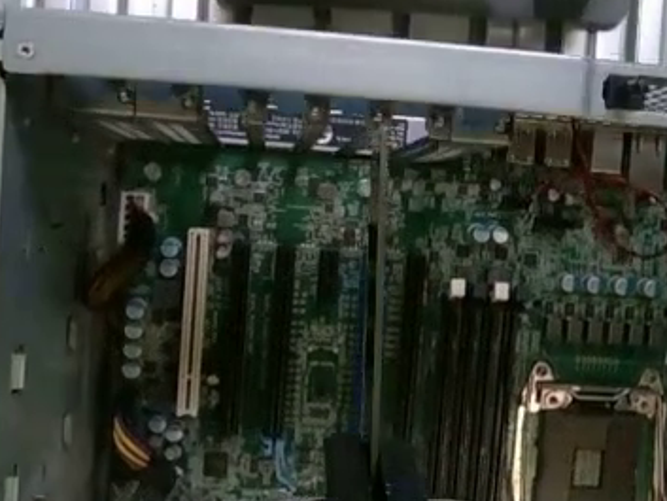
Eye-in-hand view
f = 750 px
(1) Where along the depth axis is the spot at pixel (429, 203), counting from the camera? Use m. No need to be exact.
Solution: 0.36
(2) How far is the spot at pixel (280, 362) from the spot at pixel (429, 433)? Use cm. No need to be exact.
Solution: 8
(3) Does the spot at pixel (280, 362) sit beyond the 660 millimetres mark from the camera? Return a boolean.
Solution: False
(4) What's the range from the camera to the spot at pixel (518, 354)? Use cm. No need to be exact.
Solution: 37
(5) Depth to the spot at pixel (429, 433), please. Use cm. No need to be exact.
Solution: 36
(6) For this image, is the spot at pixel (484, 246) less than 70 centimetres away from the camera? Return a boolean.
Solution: True
